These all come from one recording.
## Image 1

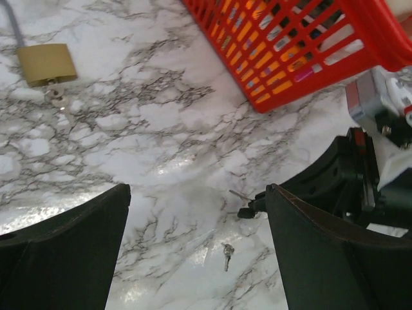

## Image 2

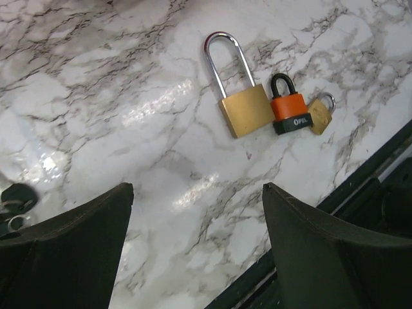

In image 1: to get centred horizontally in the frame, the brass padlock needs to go right.
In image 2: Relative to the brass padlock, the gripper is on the left.
